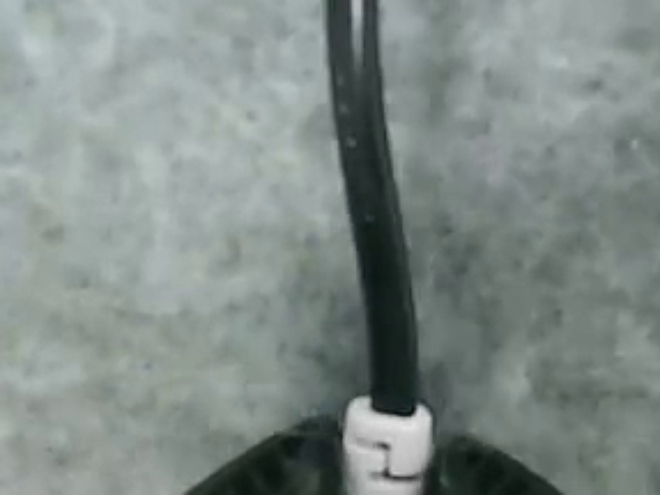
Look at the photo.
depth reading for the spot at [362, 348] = 0.12m
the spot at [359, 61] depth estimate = 0.10m
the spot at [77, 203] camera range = 0.12m
